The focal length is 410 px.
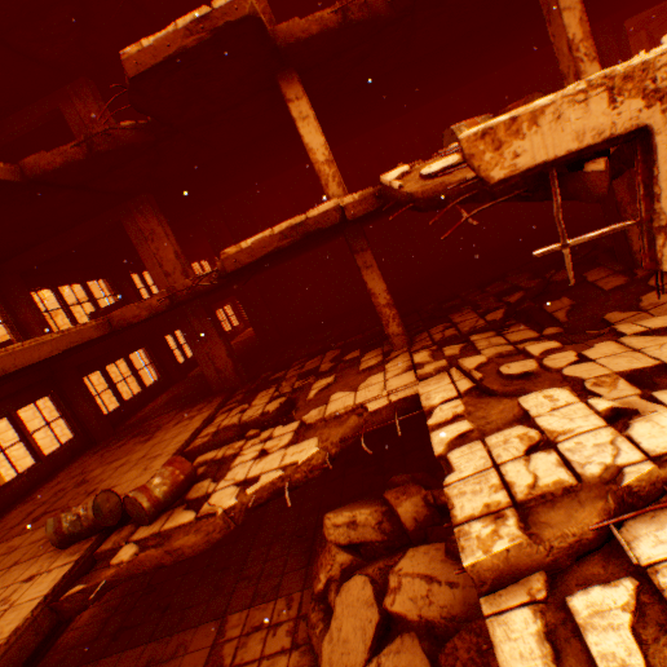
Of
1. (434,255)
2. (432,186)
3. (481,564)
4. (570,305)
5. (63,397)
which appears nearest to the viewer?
(481,564)

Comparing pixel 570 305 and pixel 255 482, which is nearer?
pixel 255 482

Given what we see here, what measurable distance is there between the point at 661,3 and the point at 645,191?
52.7 feet

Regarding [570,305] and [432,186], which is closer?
[432,186]

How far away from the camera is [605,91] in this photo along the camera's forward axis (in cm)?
280

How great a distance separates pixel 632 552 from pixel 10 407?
522 inches

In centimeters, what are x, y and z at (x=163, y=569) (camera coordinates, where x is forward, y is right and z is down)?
(1064, -415, 582)

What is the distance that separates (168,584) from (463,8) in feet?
45.9

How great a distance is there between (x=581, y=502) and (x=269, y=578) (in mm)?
7195

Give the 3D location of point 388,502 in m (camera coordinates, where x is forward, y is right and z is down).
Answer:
(6.82, 0.93, 2.78)

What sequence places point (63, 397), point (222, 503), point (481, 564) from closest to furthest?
point (481, 564) < point (222, 503) < point (63, 397)

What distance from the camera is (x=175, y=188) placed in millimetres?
11681

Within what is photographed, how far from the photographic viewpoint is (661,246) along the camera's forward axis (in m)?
3.33

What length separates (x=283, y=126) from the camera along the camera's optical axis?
1054cm

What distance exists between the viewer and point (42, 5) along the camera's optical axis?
26.4 ft

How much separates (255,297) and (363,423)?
36.7ft

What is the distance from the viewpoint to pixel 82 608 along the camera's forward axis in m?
5.52

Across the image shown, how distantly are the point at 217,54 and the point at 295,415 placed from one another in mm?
6053

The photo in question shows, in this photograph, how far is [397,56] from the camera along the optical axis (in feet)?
30.1

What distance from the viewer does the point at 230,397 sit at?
11435mm

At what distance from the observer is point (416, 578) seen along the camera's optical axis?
5394mm

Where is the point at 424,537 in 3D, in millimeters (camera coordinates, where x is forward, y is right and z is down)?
(6427, 1442, 3174)

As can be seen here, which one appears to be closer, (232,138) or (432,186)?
(432,186)
